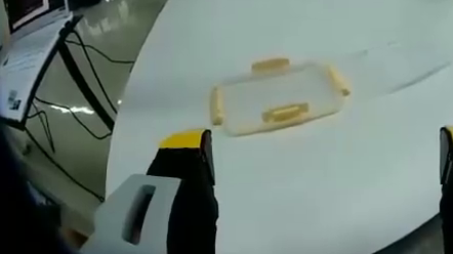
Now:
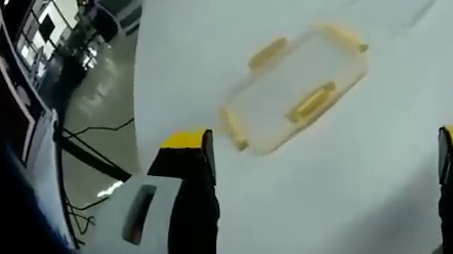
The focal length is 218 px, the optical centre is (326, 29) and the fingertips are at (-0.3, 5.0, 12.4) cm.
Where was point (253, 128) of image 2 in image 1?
[232, 113]
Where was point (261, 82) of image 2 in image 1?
[254, 83]
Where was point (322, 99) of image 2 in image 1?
[294, 114]
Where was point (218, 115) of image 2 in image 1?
[210, 93]
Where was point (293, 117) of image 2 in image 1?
[266, 117]
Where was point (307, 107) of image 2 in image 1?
[281, 114]
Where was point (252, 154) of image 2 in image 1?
[223, 131]
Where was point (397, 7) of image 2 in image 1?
[389, 73]
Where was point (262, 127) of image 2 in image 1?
[240, 115]
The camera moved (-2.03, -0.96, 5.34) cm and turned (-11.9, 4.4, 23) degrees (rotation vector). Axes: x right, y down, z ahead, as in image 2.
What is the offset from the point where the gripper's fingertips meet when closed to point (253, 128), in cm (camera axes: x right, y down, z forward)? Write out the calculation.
Match in image 1: (232, 113)
Lens distortion: too large to triangulate
Estimated depth ≈ 22.9 cm
Right of the camera ≈ -8.7 cm
Down from the camera ≈ 11.8 cm
Offset = (right, down, depth) - fingertips = (-8.7, 11.8, 22.9) - (-0.3, 5.0, 12.4) = (-8.4, 6.8, 10.5) cm
Between the fingers? no
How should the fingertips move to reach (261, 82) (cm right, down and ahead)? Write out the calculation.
Match in image 1: (254, 83)
Lens distortion: too large to triangulate
Estimated depth ≈ 27.6 cm
Right of the camera ≈ -8.6 cm
Down from the camera ≈ 7.1 cm
Offset = (right, down, depth) - fingertips = (-8.6, 7.1, 27.6) - (-0.3, 5.0, 12.4) = (-8.3, 2.1, 15.2) cm
Between the fingers? no
